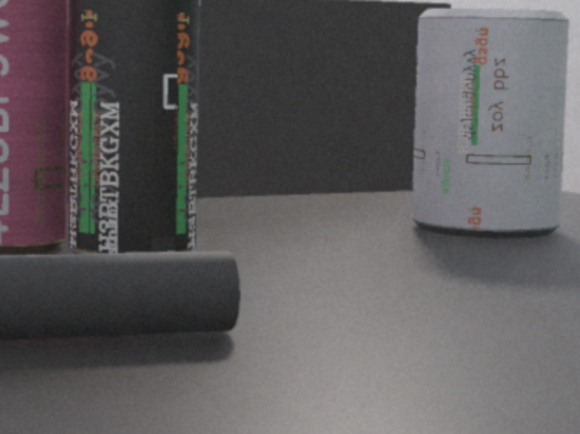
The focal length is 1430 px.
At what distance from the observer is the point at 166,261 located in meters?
0.432

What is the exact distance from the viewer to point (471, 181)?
68.9 cm

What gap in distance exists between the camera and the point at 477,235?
0.694 metres

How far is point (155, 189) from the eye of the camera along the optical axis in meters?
0.573

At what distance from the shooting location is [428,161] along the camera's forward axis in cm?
70.4

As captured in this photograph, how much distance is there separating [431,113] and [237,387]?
34.8 cm

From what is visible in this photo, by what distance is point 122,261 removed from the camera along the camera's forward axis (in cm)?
42.8

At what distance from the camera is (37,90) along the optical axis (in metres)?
0.593

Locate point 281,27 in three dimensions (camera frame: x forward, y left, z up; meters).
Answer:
(0.996, 0.006, 0.132)

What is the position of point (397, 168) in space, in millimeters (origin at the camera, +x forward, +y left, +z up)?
(1058, -79, 36)

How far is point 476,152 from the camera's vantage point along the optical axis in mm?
687
